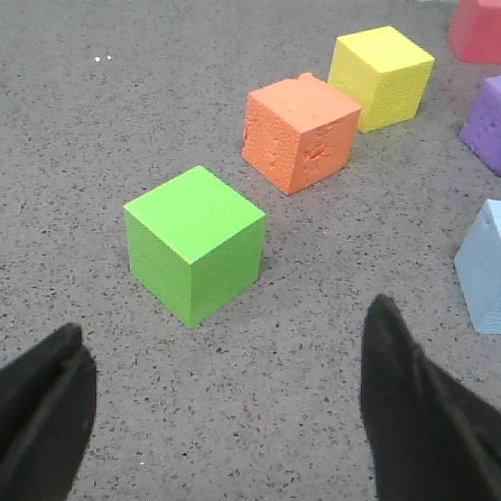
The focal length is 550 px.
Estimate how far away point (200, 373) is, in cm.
31.8
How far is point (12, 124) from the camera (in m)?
0.464
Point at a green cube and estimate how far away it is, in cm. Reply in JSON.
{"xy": [196, 234], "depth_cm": 30.8}
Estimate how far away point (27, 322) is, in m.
0.334
